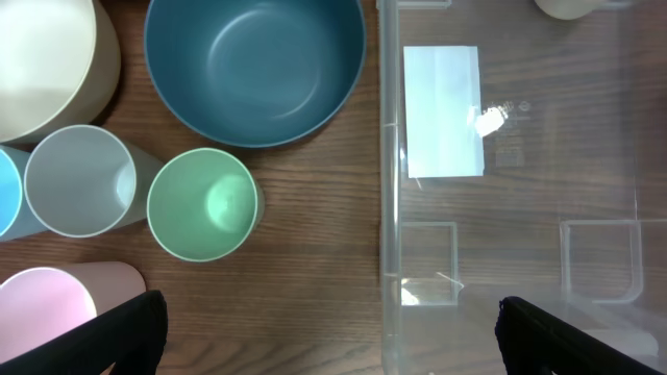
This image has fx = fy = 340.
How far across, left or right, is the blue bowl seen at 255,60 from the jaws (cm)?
Left by 7.5 cm.
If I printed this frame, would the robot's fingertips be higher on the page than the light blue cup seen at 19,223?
Nope.
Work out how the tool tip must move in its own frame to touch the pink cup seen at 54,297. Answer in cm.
Left by 22.6 cm, down by 12.5 cm, forward by 13.3 cm.
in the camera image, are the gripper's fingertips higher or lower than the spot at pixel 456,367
Higher.
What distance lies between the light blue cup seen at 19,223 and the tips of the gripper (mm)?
259 mm.
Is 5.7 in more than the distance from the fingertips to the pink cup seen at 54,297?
Nope.
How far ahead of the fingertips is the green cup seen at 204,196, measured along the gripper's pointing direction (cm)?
19.9 cm.
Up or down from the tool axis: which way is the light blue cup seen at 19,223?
Down.
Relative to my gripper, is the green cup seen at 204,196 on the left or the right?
Left.
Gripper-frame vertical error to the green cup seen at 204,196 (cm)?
Down by 6.7 cm.
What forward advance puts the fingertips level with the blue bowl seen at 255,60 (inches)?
10.5 in.
